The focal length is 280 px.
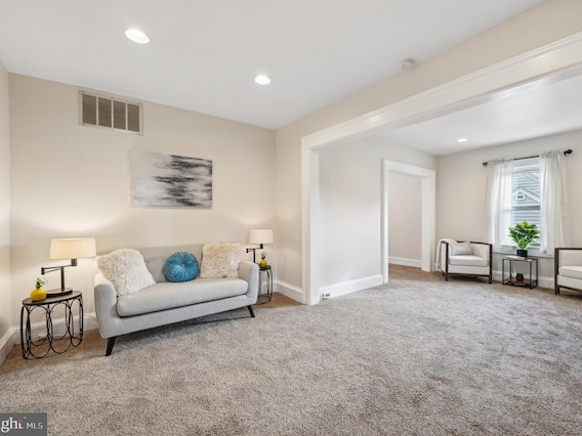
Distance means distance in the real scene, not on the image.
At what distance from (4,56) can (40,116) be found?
54 cm

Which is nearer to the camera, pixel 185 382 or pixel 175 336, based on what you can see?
pixel 185 382

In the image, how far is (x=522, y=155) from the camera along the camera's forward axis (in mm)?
5012

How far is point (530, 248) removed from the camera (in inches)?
193

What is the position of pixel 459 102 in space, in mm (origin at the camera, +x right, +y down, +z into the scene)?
(1373, -937, 2209)

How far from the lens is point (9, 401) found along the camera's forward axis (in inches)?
76.5

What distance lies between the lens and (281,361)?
2366 mm

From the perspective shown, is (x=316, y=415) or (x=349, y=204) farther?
(x=349, y=204)

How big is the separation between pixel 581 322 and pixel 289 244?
365 centimetres

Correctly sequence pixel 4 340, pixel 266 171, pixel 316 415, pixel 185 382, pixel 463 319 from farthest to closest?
pixel 266 171 → pixel 463 319 → pixel 4 340 → pixel 185 382 → pixel 316 415

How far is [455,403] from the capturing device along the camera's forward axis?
1758mm

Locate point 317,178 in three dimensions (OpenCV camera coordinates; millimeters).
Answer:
(378, -556, 3929)

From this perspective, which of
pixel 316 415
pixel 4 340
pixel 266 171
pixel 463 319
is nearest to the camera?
pixel 316 415

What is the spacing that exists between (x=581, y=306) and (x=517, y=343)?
1999 millimetres

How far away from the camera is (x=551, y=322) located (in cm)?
306

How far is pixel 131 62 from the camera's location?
2.67m

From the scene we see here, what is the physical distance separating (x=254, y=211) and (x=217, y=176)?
0.76 m

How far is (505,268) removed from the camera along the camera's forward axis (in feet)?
17.3

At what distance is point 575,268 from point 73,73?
22.3 feet

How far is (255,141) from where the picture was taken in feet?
14.4

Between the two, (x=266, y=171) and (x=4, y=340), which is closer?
(x=4, y=340)

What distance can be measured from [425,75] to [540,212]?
13.9ft

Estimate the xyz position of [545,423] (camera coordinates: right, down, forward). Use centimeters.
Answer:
(149, 120, 156)
